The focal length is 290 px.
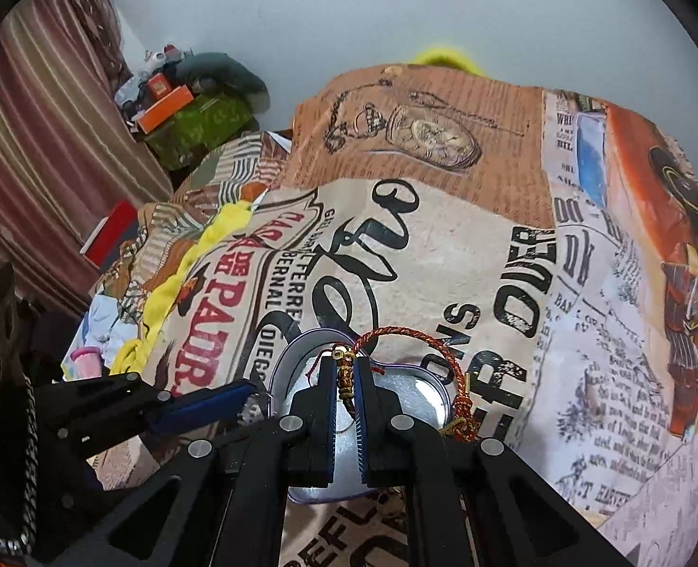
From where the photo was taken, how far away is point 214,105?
1149 mm

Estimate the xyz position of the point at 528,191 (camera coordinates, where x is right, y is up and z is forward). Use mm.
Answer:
(196, 102, 263)

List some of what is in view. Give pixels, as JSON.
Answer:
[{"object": "limp braided red bracelet", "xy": [410, 342]}]

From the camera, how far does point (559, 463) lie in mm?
105

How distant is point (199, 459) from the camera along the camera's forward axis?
5.7 centimetres

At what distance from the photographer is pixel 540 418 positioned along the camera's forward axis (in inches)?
5.35

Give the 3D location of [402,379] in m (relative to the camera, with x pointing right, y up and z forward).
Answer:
(0.029, -0.052, 0.150)

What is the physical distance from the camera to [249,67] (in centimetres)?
113.2

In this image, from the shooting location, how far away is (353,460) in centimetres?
13.1

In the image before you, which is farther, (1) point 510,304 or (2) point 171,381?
(2) point 171,381

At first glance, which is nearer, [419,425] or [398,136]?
[419,425]

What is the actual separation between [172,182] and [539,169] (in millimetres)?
1803

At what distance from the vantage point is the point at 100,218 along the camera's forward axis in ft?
3.883

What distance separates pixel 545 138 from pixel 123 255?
3.514ft

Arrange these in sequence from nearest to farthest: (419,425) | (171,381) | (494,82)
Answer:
(419,425) → (171,381) → (494,82)

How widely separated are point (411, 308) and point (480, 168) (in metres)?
0.231

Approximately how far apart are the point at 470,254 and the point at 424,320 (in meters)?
0.075

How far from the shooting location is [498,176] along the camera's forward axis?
291mm
